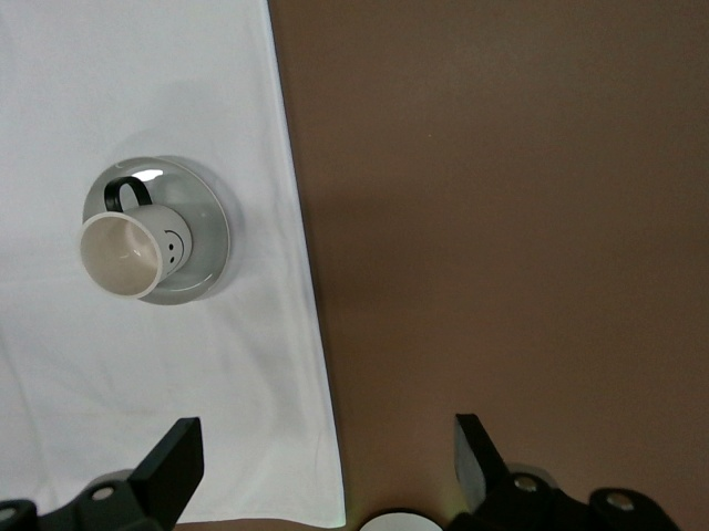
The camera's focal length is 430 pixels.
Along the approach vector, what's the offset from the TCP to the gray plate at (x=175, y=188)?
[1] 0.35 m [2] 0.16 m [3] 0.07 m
1
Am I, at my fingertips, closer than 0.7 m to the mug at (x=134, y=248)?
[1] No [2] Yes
2
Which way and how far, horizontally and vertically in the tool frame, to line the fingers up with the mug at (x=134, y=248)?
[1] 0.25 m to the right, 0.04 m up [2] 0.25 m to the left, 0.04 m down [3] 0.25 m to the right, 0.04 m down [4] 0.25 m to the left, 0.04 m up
4
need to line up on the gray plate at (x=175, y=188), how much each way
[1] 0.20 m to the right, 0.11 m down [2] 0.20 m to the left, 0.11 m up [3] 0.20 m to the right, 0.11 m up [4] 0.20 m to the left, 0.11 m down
2
